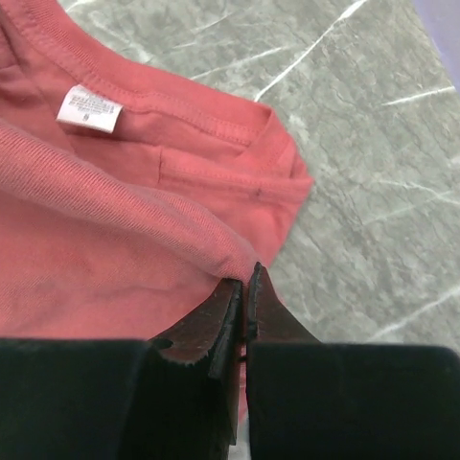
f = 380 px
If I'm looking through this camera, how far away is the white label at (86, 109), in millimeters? 192 millimeters from the camera.
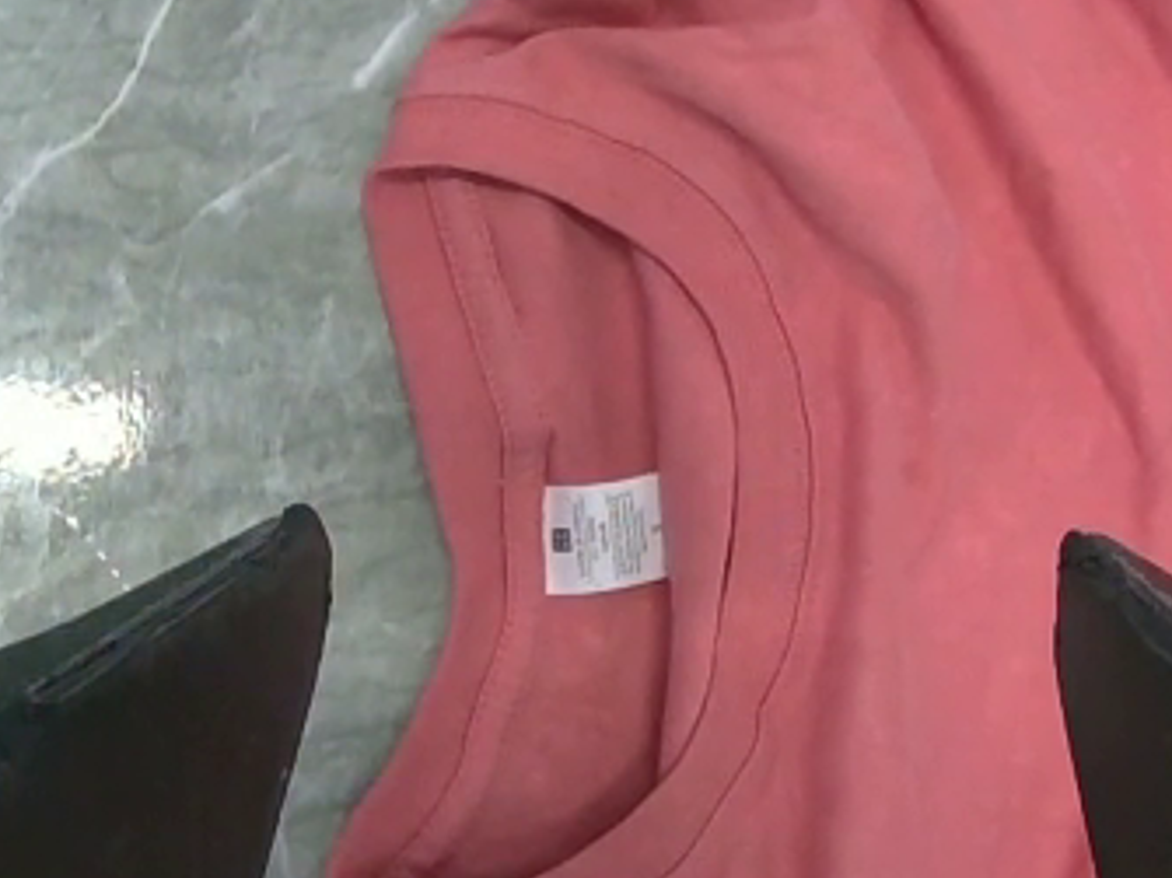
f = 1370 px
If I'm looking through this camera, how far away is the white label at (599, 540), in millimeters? 324 millimeters from the camera.
